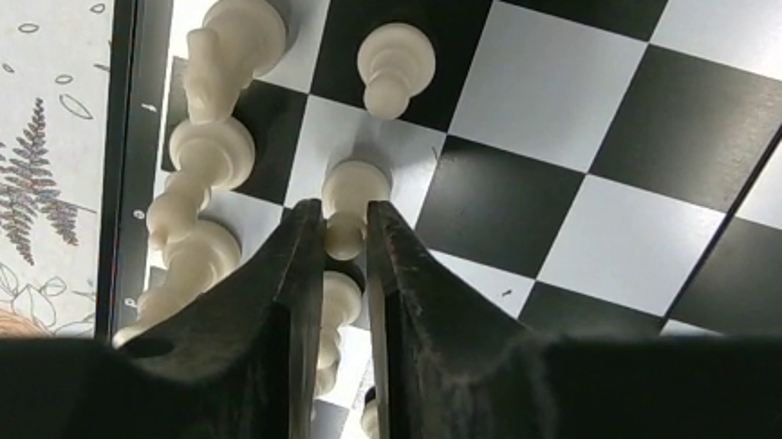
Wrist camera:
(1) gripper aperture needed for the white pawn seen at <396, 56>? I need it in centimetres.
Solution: 1.5 centimetres
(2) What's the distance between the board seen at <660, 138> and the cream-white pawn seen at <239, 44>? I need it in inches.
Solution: 3.5 inches
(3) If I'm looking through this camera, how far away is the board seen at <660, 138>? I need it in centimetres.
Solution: 14.7 centimetres
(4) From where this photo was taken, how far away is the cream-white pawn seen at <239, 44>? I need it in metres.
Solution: 0.136 metres
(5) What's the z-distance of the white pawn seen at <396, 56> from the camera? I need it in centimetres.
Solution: 14.0 centimetres
